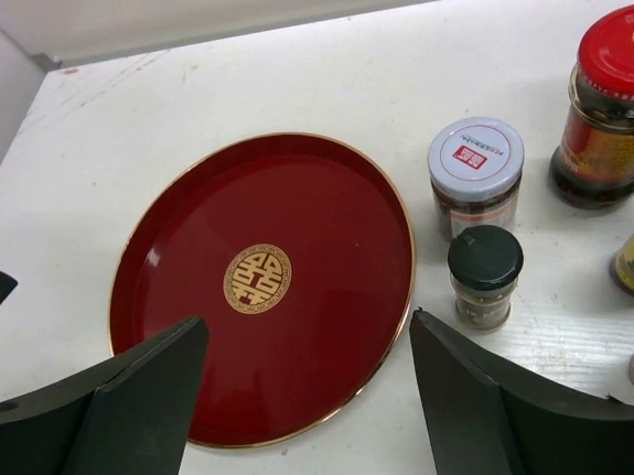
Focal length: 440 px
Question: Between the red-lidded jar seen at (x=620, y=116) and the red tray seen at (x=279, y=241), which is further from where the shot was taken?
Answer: My answer is the red tray.

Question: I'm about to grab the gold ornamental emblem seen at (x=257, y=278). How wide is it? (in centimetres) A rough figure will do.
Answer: Probably around 7 centimetres.

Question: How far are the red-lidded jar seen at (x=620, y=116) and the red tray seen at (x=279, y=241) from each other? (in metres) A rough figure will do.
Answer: Straight line: 0.28 metres.

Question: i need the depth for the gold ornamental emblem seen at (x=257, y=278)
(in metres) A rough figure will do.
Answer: Roughly 0.41 metres.

